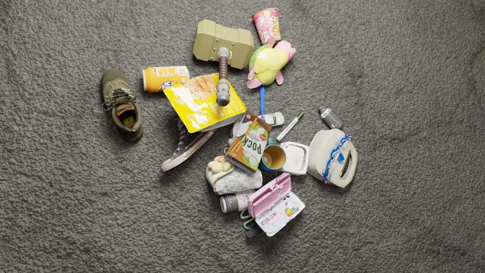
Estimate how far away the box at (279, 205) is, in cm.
113.2
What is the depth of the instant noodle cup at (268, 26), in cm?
124.3
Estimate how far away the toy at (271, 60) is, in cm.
120.9
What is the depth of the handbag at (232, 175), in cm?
111.0
